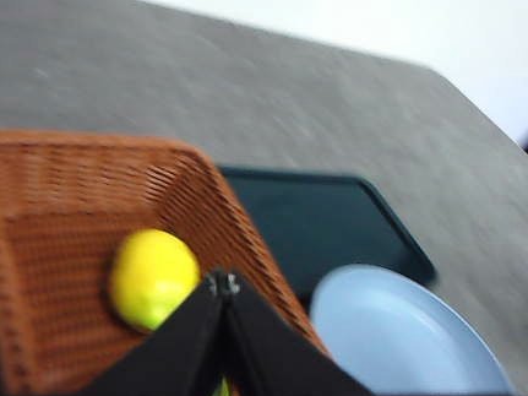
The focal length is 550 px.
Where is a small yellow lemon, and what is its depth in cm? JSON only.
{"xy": [151, 276], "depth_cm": 34.7}
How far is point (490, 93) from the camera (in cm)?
131.3
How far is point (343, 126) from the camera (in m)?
0.783
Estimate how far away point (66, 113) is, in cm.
52.8
